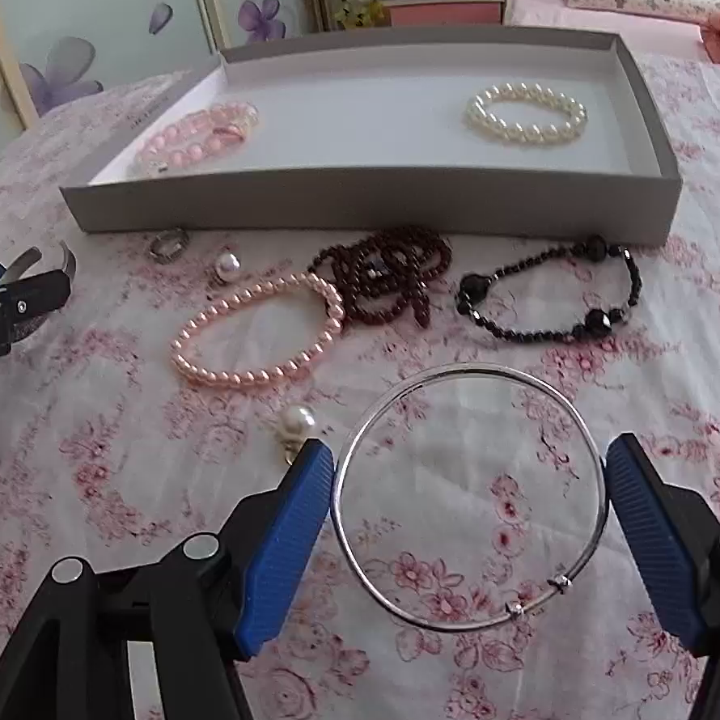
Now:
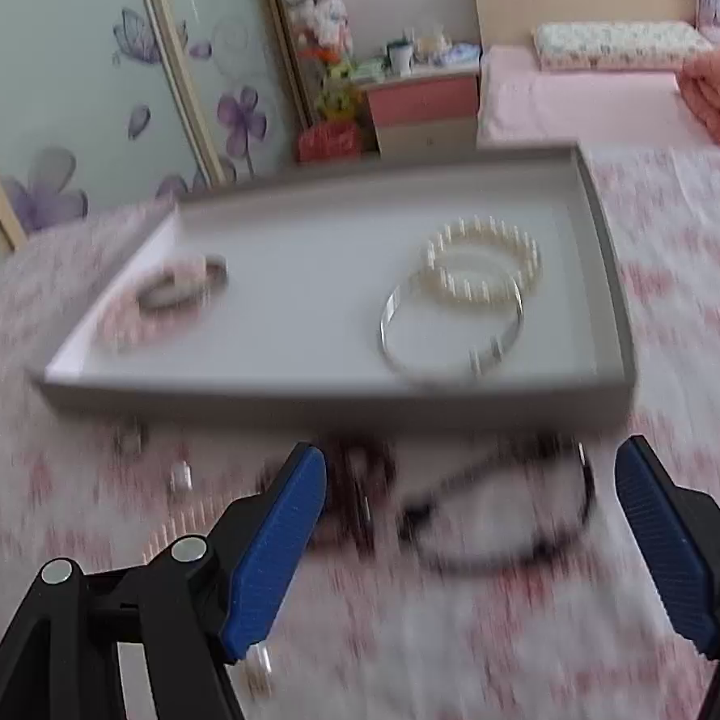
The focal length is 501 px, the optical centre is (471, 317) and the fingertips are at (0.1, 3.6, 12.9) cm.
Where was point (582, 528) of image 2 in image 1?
[629, 314]
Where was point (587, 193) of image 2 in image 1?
[626, 70]
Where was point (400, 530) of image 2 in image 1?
[456, 301]
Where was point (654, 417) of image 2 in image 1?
[687, 243]
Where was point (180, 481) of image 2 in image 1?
[225, 264]
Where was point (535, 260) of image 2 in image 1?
[581, 110]
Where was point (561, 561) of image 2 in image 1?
[610, 339]
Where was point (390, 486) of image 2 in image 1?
[445, 268]
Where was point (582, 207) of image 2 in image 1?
[620, 81]
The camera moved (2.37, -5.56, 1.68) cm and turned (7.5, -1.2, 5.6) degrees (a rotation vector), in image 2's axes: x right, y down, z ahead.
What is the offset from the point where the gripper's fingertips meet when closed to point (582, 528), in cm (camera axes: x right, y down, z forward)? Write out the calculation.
In image 1: (629, 314)
Lens distortion: too large to triangulate
Depth ≈ 15.7 cm
Right of the camera ≈ 3.8 cm
Down from the camera ≈ 7.2 cm
Offset = (right, down, depth) − fingertips = (3.8, 7.2, 15.7) − (0.1, 3.6, 12.9) = (3.7, 3.6, 2.8) cm
Between the fingers? no
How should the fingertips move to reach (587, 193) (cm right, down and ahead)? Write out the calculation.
In image 1: (626, 70)
Lens distortion: too large to triangulate
Depth ≈ 28.1 cm
Right of the camera ≈ 6.8 cm
Down from the camera ≈ -7.2 cm
Offset = (right, down, depth) − fingertips = (6.8, -7.2, 28.1) − (0.1, 3.6, 12.9) = (6.7, -10.8, 15.2) cm
Between the fingers? no
